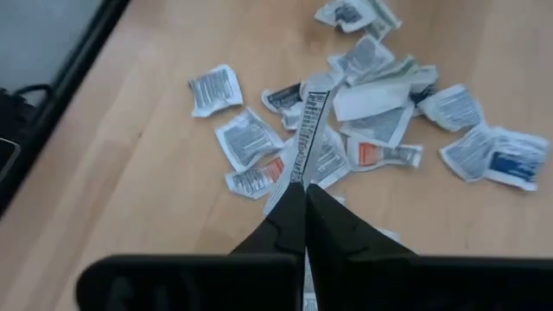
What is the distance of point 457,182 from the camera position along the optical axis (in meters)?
0.233

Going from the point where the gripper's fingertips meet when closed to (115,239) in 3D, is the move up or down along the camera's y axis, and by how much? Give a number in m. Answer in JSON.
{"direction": "down", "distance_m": 0.056}

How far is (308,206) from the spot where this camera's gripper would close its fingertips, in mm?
24

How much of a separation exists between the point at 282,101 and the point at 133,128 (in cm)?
14.9

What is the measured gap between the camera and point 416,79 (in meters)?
0.247

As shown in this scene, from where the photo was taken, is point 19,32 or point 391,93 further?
point 19,32

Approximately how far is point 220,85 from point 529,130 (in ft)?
0.916

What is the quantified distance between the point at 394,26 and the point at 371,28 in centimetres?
2.4

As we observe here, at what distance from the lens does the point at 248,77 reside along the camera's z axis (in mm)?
280

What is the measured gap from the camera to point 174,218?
245 millimetres

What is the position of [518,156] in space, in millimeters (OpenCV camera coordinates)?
(201, 1, 230)

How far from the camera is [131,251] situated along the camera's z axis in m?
0.241

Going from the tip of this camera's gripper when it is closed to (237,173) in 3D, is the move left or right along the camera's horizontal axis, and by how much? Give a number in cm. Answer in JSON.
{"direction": "left", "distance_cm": 4.5}

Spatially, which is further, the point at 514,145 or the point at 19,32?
the point at 19,32

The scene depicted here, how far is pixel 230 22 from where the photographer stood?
303 millimetres

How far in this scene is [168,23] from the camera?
0.310m

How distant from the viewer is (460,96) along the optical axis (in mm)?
245

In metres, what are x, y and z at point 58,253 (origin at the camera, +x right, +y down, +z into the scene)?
(-0.193, 0.087, 0.246)

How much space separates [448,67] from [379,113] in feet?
0.285

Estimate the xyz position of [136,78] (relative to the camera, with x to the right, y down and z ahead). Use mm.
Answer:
(-146, -81, 292)

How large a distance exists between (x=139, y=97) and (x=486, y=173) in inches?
12.87

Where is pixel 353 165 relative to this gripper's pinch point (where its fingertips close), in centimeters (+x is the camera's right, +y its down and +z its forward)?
(5.7, -1.0, 13.2)

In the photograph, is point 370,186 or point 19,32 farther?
point 19,32

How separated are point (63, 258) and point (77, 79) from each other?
18.4 cm

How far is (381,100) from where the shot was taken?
0.247 m
